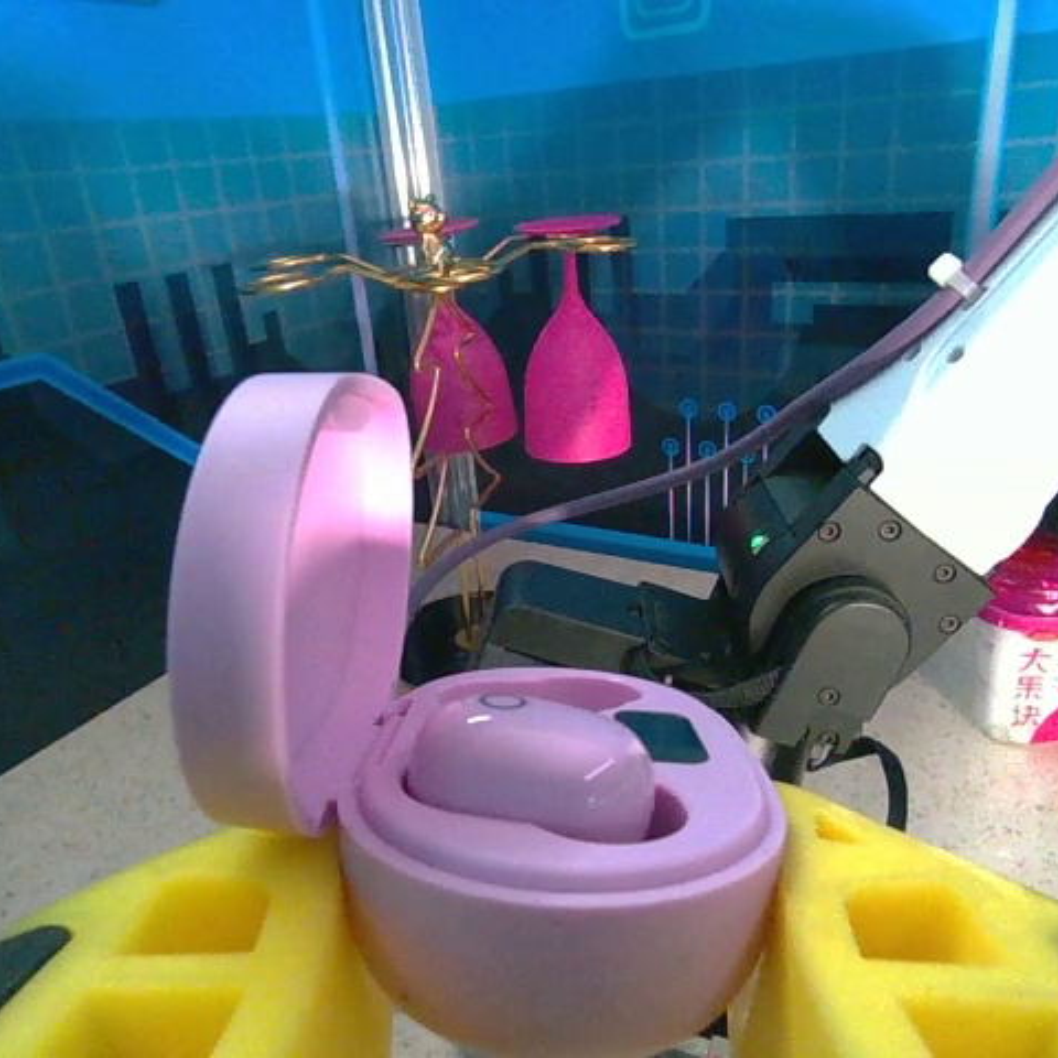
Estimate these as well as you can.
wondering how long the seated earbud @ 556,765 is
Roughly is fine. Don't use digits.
two centimetres

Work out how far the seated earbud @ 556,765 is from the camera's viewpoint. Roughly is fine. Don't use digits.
seven centimetres

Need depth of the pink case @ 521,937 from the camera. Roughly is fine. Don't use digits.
six centimetres

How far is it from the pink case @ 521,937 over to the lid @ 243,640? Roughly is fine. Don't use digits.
three centimetres

